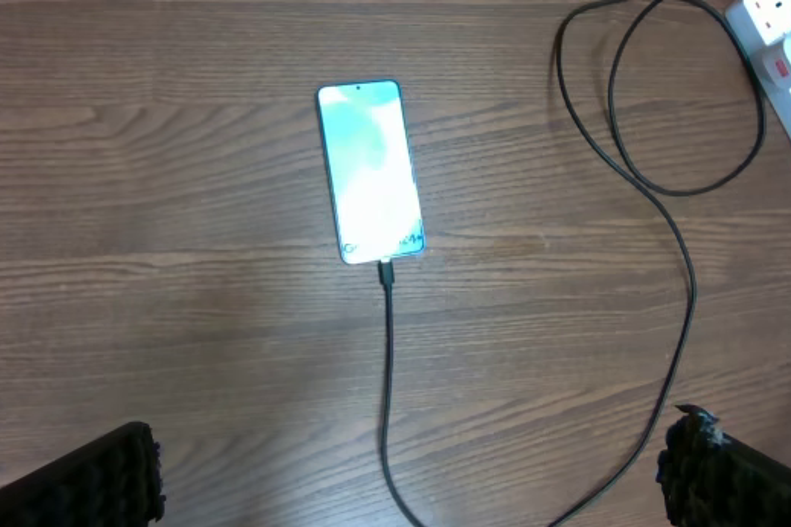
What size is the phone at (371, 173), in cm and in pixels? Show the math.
Physical size ≈ 15.7 cm
Edges: (357, 82), (384, 257)
Size in the image = sqrt((384 - 357)^2 + (257 - 82)^2) = 177 px
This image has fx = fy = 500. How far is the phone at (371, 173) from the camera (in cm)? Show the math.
Distance = focal length * physical size / size in the image = 500 * 15.7 / 177 = 44.4 cm
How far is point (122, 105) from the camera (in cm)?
40.9
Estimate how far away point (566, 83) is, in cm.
48.5
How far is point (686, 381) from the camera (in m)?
0.509
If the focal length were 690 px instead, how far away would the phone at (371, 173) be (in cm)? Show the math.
Distance = focal length * physical size / size in the image = 690 * 15.7 / 177 = 61.2 cm
